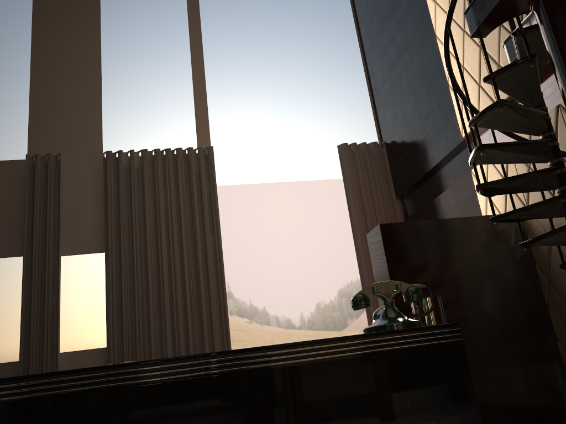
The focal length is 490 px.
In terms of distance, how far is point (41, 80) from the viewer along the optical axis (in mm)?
6202

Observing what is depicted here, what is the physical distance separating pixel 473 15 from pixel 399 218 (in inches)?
151

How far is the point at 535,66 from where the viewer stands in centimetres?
263

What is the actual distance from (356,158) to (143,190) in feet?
8.99

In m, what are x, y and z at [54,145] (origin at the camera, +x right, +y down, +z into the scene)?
(-2.77, -0.81, 5.96)

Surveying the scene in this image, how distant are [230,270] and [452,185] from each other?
3013 millimetres

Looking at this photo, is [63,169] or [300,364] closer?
[300,364]

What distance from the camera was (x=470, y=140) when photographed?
4757mm

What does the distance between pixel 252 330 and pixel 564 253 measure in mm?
3840

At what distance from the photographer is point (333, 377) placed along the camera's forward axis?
3.58 feet

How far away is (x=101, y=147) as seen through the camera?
605cm

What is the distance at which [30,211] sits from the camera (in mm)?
5613

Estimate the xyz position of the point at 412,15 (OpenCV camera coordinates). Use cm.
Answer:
(148, -224, 559)

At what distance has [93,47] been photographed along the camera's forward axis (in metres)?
6.47

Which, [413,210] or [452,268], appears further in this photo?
[413,210]

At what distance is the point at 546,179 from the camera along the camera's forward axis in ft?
9.16

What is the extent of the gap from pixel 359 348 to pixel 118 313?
15.8ft

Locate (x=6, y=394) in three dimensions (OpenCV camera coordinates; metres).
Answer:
(-0.55, 0.36, 0.98)

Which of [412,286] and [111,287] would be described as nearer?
[412,286]

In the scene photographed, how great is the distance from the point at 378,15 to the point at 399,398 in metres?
6.28

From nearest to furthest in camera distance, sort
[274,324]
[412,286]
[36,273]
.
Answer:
1. [412,286]
2. [36,273]
3. [274,324]

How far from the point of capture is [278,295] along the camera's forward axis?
6.45 meters

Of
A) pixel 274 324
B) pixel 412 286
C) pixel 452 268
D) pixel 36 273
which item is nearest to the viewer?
pixel 412 286
